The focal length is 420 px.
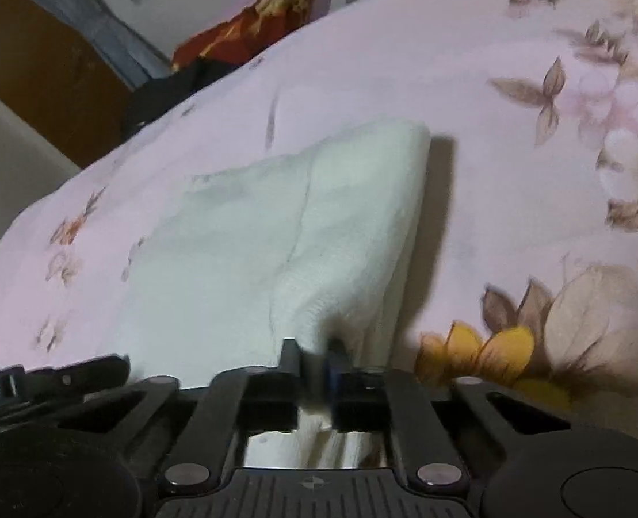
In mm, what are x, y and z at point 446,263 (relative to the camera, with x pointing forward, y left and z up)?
(185, -57, -2)

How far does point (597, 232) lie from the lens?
0.149 m

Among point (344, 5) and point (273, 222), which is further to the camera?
point (344, 5)

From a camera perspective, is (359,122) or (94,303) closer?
(359,122)

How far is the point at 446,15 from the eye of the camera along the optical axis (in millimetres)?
285

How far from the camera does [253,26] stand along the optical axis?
1113 millimetres

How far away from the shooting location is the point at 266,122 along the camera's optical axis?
0.341 m

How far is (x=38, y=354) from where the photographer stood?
37.9 cm

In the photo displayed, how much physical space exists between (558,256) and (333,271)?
9.4 cm

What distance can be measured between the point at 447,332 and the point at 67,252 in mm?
473

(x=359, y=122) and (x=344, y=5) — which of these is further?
(x=344, y=5)

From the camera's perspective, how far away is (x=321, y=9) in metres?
1.197

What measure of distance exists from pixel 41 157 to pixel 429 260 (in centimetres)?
292.6

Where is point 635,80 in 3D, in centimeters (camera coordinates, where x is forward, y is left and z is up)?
(16.4, -16.7, 9.2)

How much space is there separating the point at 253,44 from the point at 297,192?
3.403 ft

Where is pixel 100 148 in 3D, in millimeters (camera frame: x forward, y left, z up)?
(2344, 1359, 679)

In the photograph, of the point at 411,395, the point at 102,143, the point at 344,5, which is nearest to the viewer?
the point at 411,395

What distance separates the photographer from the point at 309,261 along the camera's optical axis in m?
0.163

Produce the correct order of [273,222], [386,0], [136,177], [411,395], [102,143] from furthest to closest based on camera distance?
[102,143] → [136,177] → [386,0] → [273,222] → [411,395]

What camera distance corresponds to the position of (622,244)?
140 millimetres

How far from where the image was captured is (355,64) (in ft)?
1.030

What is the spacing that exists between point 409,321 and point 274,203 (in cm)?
8.3

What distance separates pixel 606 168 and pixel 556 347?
8.7 centimetres
